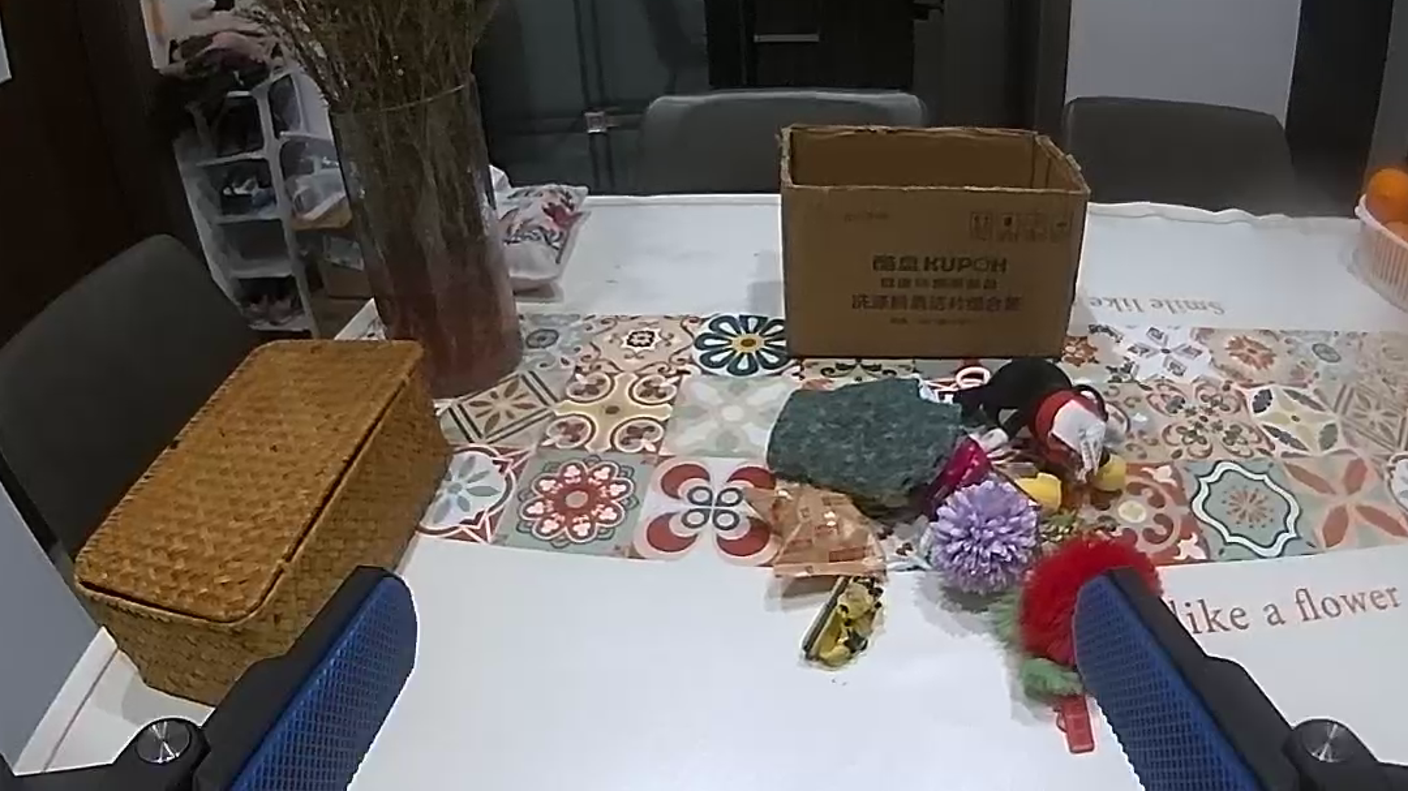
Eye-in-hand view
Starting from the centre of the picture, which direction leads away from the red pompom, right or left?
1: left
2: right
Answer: 1
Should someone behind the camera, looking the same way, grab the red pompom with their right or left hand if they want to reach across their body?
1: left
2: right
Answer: 1
